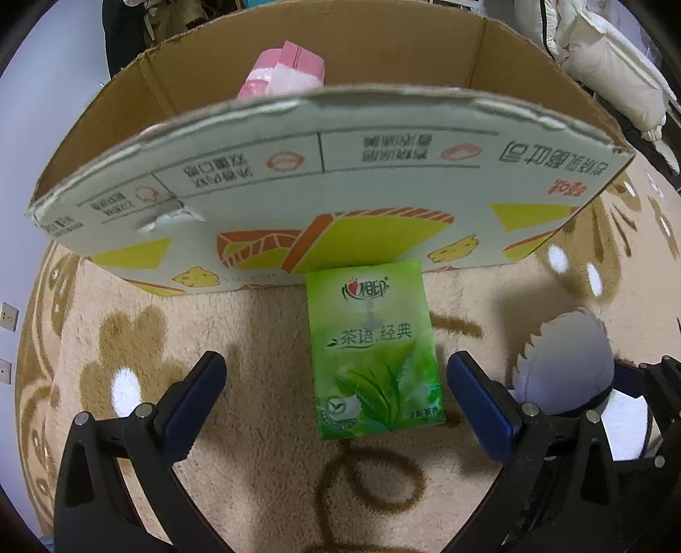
[request] More than 6.8 cm wide: is that true of the green tissue pack at x=374, y=352?
(1) No
(2) Yes
[reply] (1) No
[request] distance from the cardboard box at x=324, y=187 to the green tissue pack at x=374, y=352?
(1) 6.6 cm
(2) 10.9 cm
[reply] (1) 6.6 cm
[request] Please tell me the depth of the cardboard box at x=324, y=187 as seen from the camera.
(1) 29.5 cm
(2) 3.2 cm
(3) 6.7 cm
(4) 14.0 cm
[reply] (3) 6.7 cm
